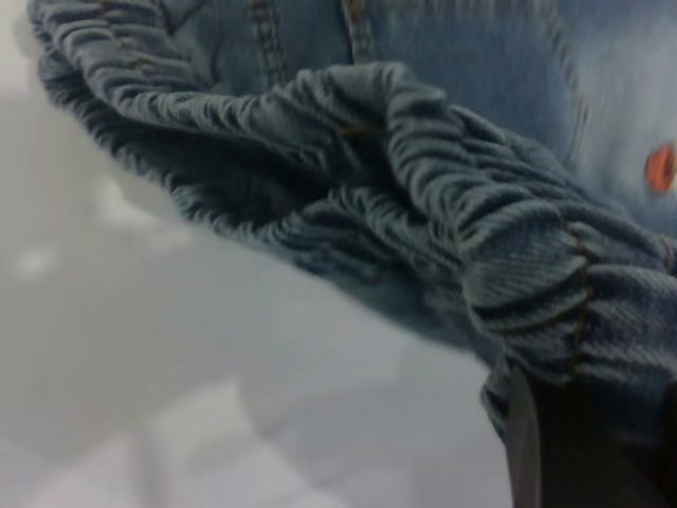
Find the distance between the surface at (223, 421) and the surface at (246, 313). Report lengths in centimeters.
Roughly 4.7 cm in a straight line.

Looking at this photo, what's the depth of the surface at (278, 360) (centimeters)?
It's 28.5 cm away.

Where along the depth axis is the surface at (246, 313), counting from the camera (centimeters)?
The surface at (246, 313) sits about 27.6 cm away.

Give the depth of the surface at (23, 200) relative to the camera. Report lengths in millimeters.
Depth: 235 mm.

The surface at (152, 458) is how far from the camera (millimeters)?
I'd say 265 mm.

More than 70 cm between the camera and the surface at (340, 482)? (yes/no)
no

